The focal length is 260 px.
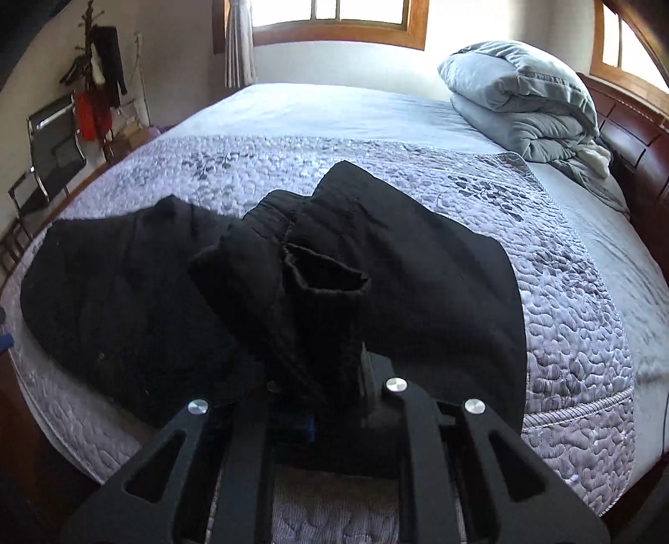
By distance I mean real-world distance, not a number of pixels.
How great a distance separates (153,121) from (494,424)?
298.0 centimetres

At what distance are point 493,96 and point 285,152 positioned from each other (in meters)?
0.74

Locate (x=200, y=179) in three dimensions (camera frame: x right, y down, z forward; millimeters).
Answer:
(-276, -193, 438)

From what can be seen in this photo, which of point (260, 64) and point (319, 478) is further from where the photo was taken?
point (260, 64)

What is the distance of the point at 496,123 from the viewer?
66.5 centimetres

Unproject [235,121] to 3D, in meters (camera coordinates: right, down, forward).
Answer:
(-0.360, -0.545, 0.740)

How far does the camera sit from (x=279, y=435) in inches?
2.44

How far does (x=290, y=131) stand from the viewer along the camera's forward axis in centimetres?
65.1

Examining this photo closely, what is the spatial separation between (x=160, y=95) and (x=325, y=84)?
1605 mm

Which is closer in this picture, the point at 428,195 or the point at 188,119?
the point at 428,195

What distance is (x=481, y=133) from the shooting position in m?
0.77

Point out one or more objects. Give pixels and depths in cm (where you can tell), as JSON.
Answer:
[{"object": "quilt", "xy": [577, 335]}, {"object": "pants", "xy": [326, 272]}, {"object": "folded grey duvet", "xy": [523, 101], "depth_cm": 56.1}, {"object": "coat stand", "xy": [88, 40]}, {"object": "black chair", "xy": [54, 142]}, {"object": "dark wooden headboard", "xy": [636, 138]}]

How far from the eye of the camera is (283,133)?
644 millimetres

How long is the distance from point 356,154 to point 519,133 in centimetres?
58.8

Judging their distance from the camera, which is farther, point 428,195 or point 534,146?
point 534,146

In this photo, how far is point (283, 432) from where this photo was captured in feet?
0.20

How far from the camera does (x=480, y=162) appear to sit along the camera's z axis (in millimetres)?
548

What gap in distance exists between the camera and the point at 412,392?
0.07 meters
